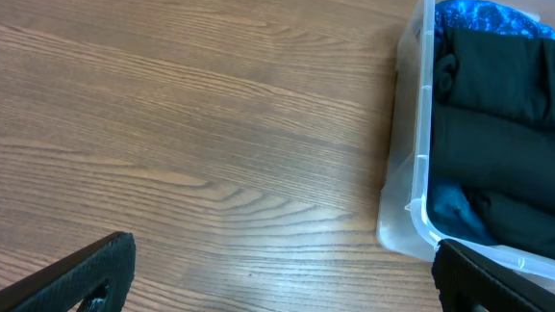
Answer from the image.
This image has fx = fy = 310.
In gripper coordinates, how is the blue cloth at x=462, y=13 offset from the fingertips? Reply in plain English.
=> Approximately 22.3 cm to the right, 4.4 cm up and 34.7 cm forward.
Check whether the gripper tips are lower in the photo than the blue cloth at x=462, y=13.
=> Yes.
